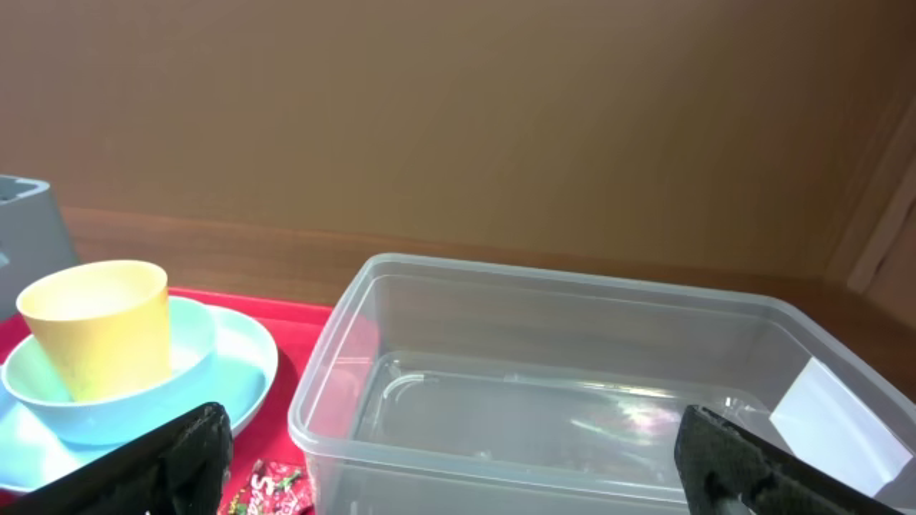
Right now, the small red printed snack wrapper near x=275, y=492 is 22 centimetres from the gripper tips.
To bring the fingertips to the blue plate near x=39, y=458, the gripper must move 25 centimetres to the left, 16 centimetres down and 13 centimetres forward.
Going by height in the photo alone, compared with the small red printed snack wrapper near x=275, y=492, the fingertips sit higher.
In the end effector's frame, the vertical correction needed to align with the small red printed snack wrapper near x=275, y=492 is 16 centimetres down.
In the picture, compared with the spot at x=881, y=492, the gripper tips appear higher.
